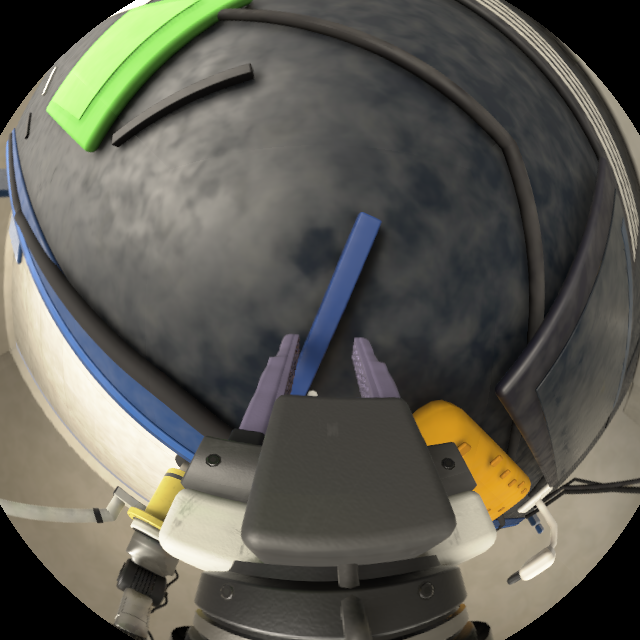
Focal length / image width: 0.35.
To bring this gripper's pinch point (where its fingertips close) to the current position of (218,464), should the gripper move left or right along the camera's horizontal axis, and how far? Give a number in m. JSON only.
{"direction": "left", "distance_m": 0.032}

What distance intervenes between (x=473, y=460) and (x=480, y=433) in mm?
31

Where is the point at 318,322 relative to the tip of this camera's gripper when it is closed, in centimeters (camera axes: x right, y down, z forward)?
(-0.6, -1.8, 0.8)

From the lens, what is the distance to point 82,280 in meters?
0.172

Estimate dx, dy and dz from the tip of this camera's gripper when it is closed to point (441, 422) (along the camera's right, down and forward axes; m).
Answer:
(0.104, 0.072, -0.002)

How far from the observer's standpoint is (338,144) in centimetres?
14.5

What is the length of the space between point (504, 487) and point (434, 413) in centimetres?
26.2

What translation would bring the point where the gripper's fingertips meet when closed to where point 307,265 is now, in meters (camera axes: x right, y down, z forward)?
(-0.015, -0.064, 0.008)

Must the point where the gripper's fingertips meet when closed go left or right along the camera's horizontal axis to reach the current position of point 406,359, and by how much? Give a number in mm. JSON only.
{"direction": "right", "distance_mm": 78}

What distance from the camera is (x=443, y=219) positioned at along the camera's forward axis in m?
0.163

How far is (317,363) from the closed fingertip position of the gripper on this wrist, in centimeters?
2.6

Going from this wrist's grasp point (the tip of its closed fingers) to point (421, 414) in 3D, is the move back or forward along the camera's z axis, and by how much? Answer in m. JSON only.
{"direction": "forward", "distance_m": 0.020}

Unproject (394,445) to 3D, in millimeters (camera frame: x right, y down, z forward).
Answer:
(13, 23, 34)

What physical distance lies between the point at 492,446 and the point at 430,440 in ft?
0.389

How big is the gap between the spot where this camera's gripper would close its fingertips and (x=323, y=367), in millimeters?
42

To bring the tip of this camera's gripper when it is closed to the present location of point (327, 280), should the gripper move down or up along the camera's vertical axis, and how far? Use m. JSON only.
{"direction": "up", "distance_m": 0.052}

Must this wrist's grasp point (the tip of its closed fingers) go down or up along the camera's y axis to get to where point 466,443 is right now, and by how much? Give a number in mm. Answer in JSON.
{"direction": "down", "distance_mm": 87}

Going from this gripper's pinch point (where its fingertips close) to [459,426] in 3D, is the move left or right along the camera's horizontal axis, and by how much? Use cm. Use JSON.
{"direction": "right", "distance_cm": 12.1}

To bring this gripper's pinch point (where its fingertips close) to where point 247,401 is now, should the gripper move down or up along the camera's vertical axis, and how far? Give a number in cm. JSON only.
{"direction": "down", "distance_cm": 6.6}

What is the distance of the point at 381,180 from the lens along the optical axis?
0.155 metres
